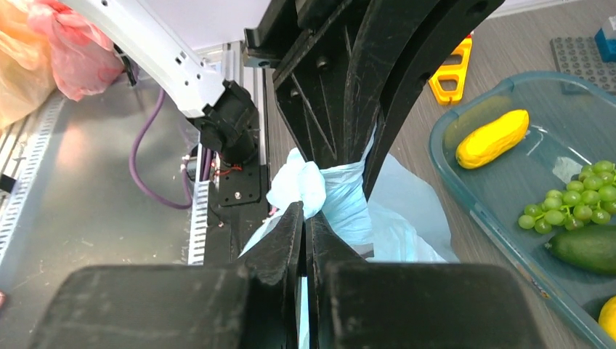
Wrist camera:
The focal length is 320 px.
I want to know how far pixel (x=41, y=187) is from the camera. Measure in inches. It's 23.5 inches away.
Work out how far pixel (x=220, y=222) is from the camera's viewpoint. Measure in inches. Around 19.5 inches.
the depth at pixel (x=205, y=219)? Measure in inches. About 19.9 inches from the camera.
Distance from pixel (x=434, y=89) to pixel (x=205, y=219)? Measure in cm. approx 44.7 centimeters
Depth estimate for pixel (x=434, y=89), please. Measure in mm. 551 millimeters or so.
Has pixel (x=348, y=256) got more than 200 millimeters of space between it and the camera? no
